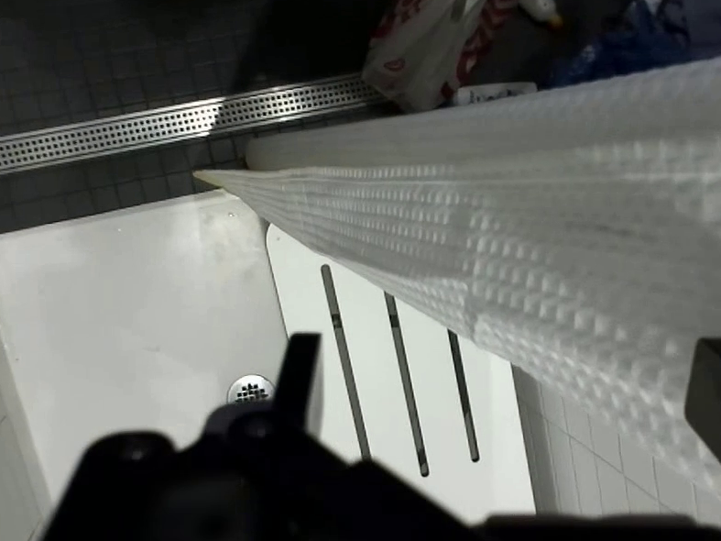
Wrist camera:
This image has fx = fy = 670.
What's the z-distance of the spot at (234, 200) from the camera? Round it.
~140 cm

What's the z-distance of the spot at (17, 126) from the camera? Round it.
~136 cm

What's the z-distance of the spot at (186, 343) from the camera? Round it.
~142 cm

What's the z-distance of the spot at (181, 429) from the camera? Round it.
~143 cm

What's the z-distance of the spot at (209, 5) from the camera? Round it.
~140 cm

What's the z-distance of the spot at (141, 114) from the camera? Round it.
~140 cm

